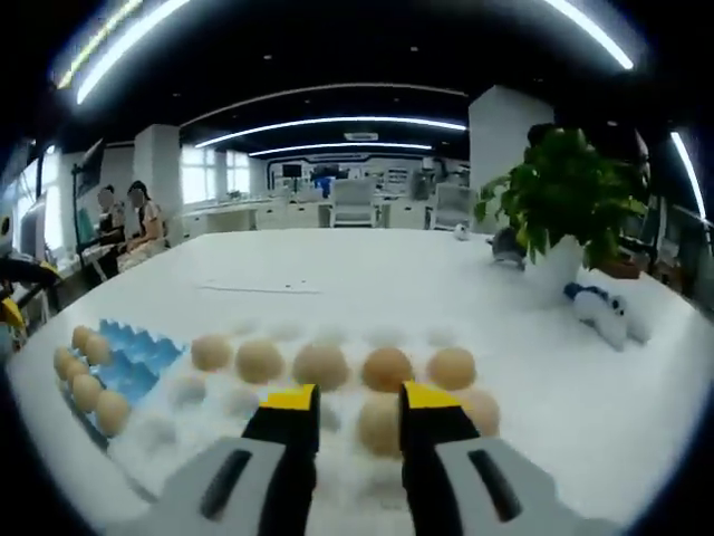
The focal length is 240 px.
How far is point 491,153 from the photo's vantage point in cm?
245.9

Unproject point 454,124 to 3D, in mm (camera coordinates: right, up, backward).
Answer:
(2018, 3229, -3922)

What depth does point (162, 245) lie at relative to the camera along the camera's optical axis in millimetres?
1618

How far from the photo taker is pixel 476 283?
41.7 centimetres

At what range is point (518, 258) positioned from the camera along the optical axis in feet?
1.660

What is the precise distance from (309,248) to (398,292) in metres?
0.351

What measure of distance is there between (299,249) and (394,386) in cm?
54.4

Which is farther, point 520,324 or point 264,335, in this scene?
point 520,324

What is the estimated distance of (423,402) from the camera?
8.2 cm

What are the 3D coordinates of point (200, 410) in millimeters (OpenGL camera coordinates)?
(-116, -98, -121)

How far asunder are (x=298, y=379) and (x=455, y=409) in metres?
0.123

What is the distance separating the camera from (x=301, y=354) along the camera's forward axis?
17.2cm

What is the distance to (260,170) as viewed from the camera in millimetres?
5629

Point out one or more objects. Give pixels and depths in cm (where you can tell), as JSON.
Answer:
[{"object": "potted plant", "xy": [563, 195]}, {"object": "blue egg tray", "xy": [123, 357]}, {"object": "white tray", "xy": [223, 419], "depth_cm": 12.0}]

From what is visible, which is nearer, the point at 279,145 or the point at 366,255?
the point at 366,255

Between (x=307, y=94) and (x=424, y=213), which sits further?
(x=307, y=94)

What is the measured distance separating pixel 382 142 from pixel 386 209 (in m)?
3.853

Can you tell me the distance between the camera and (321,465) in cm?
9.9
